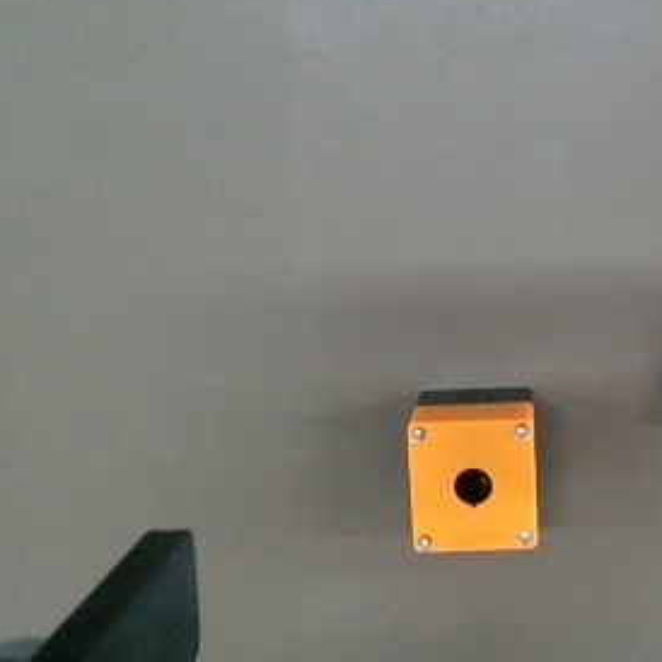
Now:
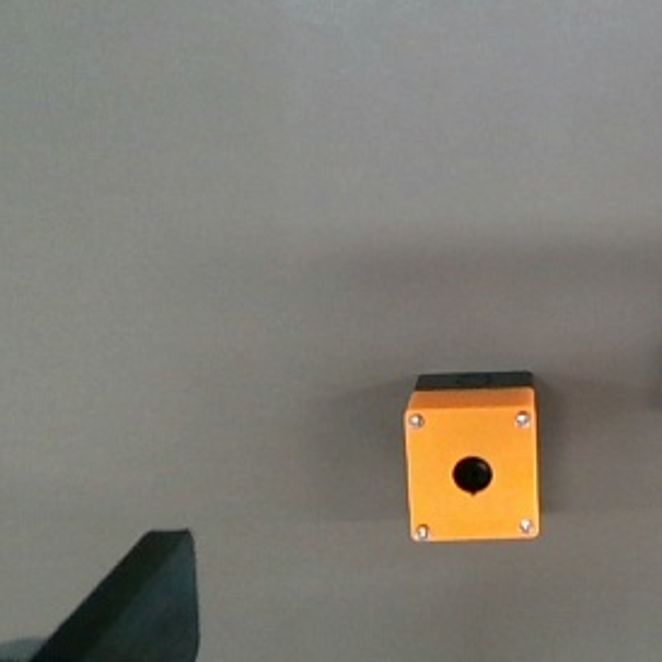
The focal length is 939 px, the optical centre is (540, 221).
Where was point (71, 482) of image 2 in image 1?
[82, 496]
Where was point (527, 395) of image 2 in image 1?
[527, 409]
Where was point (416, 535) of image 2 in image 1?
[418, 546]
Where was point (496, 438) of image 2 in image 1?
[496, 451]
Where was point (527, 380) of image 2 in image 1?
[526, 395]
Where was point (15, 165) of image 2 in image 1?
[33, 188]
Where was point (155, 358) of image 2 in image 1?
[166, 375]
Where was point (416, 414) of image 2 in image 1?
[419, 427]
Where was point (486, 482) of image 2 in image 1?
[487, 493]
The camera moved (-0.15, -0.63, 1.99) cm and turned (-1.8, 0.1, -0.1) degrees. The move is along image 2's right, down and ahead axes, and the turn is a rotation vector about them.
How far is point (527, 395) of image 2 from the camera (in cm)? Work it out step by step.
In image 1: (527, 409)
Lens distortion: small
Corrected for the turn = (527, 409) rotated by (1.8, -0.1, 0.1) degrees = (525, 378)
Shift in y = 378 - 395 = -17 px
Pixels from centre = 378 - 221 = 157 px
Depth = (focal length * move down - pixels from centre * move ahead) / shift = (939 * (-0.63) - 157 * 1.99) / (-17) = (-591.57 - 312.43) / (-17) = -904 / (-17) = 53.2 cm
